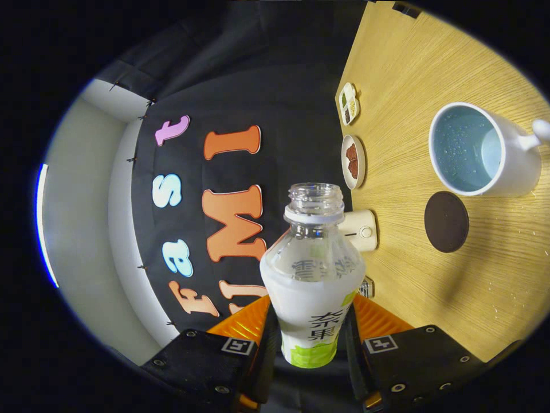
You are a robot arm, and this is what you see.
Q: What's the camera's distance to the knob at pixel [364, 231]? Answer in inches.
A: 16 in, roughly.
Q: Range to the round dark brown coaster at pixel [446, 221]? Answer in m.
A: That's 0.18 m.
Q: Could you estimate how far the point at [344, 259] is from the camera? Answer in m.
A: That's 0.09 m.
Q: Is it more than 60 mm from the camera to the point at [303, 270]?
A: Yes
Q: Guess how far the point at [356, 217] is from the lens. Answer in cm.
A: I'd estimate 44 cm.
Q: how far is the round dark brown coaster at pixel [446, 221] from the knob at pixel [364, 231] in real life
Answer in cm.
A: Roughly 25 cm in a straight line.
